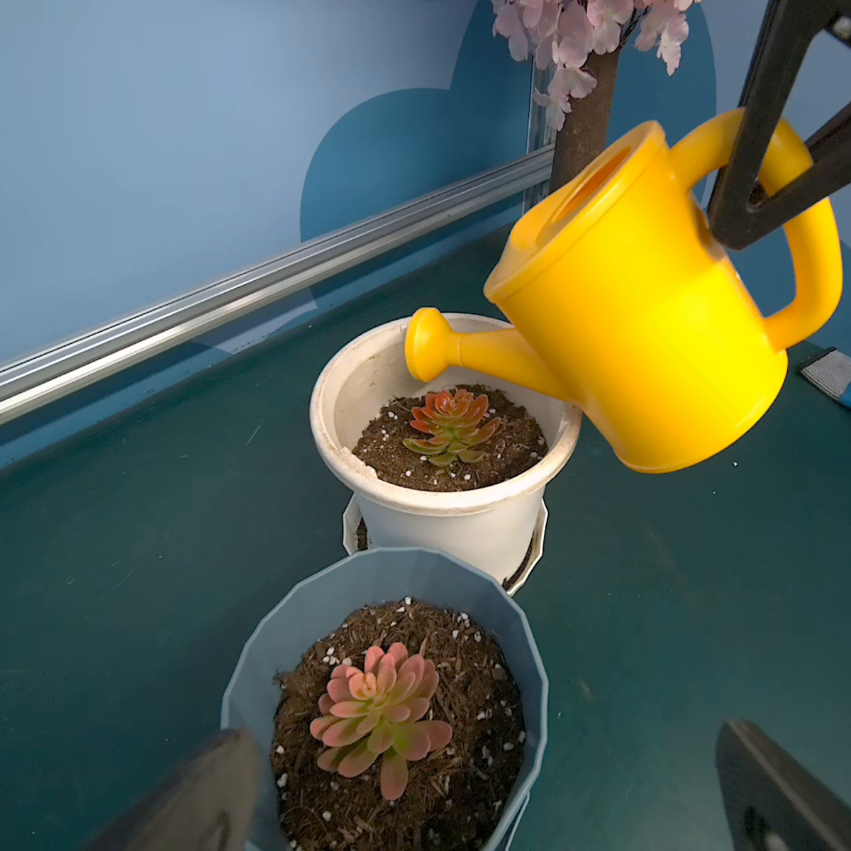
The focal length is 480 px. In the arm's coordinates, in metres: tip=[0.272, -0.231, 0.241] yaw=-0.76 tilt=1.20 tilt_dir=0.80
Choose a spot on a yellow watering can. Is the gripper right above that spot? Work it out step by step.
Yellow watering can: pixel (640, 335)
Going straight down, the gripper lands at: (477, 849)
Gap right in the picture ≈ 0.063 m
Gap up in the picture ≈ 0.137 m
Picture right, in the arm's axes = (cos(yaw), sin(yaw)) = (cos(-0.76), sin(-0.76)) = (0.725, -0.689)
Picture up, in the arm's axes = (-sin(yaw), cos(yaw)) = (0.689, 0.725)
Move = gap right × picture right + gap up × picture up = 0.063 × (0.725, -0.689) + 0.137 × (0.689, 0.725) = (0.140, 0.056) m
Target = tip + move = (0.272, -0.231) + (0.140, 0.056) = (0.412, -0.175) m
Length of the move = √(0.140² + 0.056²) = 0.151 m
Lined up (within 0.02 m)? 0.151 ≥ 0.02, so no
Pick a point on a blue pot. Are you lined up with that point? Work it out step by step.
Blue pot: pixel (380, 574)
Going straight down, the gripper lands at: (477, 849)
Gap right in the picture ≈ -0.054 m
Gap up in the picture ≈ 0.100 m
Picture right, in the arm's axes = (cos(yaw), sin(yaw)) = (cos(-0.76), sin(-0.76)) = (0.725, -0.689)
Picture up, in the arm's axes = (-sin(yaw), cos(yaw)) = (0.689, 0.725)
Move = gap right × picture right + gap up × picture up = -0.054 × (0.725, -0.689) + 0.100 × (0.689, 0.725) = (0.030, 0.110) m
Target = tip + move = (0.272, -0.231) + (0.030, 0.110) = (0.302, -0.121) m
Length of the move = √(0.030² + 0.110²) = 0.114 m
Lined up (within 0.02 m)? 0.114 ≥ 0.02, so no
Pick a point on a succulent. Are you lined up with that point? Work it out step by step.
Succulent: pixel (376, 701)
Going straight down, the gripper lands at: (477, 849)
Gap right in the picture ≈ -0.049 m
Gap up in the picture ≈ 0.043 m
Picture right, in the arm's axes = (cos(yaw), sin(yaw)) = (cos(-0.76), sin(-0.76)) = (0.725, -0.689)
Picture up, in the arm's axes = (-sin(yaw), cos(yaw)) = (0.689, 0.725)
Move = gap right × picture right + gap up × picture up = -0.049 × (0.725, -0.689) + 0.043 × (0.689, 0.725) = (-0.006, 0.065) m
Target = tip + move = (0.272, -0.231) + (-0.006, 0.065) = (0.266, -0.166) m
Length of the move = √((-0.006)² + 0.065²) = 0.065 m
Lined up (within 0.02 m)? 0.065 ≥ 0.02, so no
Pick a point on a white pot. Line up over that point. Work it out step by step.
White pot: pixel (479, 524)
Going straight down, the gripper lands at: (477, 849)
Gap right in the picture ≈ -0.001 m
Gap up in the picture ≈ 0.126 m
Picture right, in the arm's axes = (cos(yaw), sin(yaw)) = (cos(-0.76), sin(-0.76)) = (0.725, -0.689)
Picture up, in the arm's axes = (-sin(yaw), cos(yaw)) = (0.689, 0.725)
Move = gap right × picture right + gap up × picture up = -0.001 × (0.725, -0.689) + 0.126 × (0.689, 0.725) = (0.086, 0.092) m
Target = tip + move = (0.272, -0.231) + (0.086, 0.092) = (0.358, -0.139) m
Length of the move = √(0.086² + 0.092²) = 0.126 m
Already lined up (within 0.02 m)? 0.126 ≥ 0.02, so no
